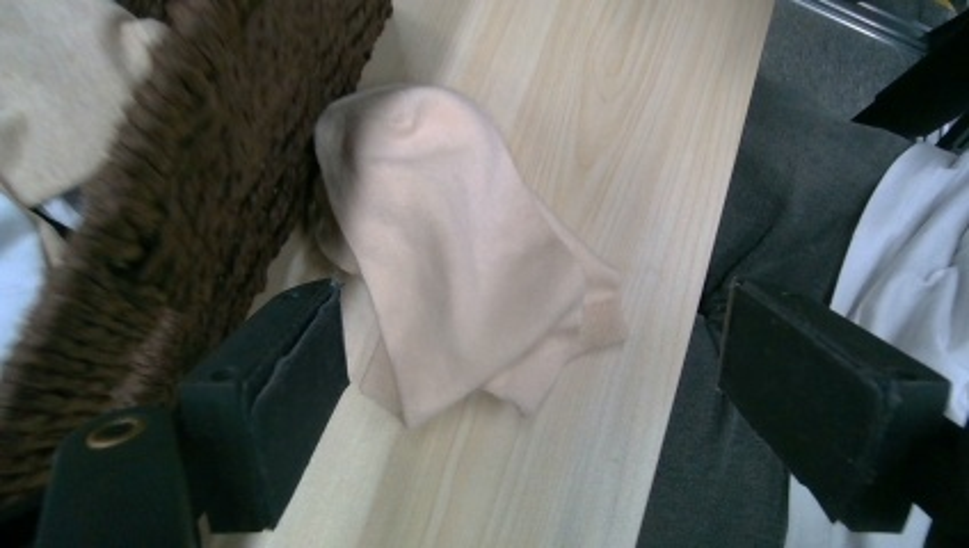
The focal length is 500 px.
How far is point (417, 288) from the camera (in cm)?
20.1
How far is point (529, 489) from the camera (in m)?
0.197
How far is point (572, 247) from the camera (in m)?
0.217
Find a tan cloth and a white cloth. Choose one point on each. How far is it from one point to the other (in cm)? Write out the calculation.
Tan cloth: at (497, 293), depth ≈ 20.7 cm
White cloth: at (903, 279), depth ≈ 27.3 cm
Difference across the image ≈ 22.8 cm
Depth difference = 27.3 − 20.7 = 6.6 cm
Total distance = √(difference across the image² + depth difference²) = √(22.8² + 6.6²) = 23.7 cm
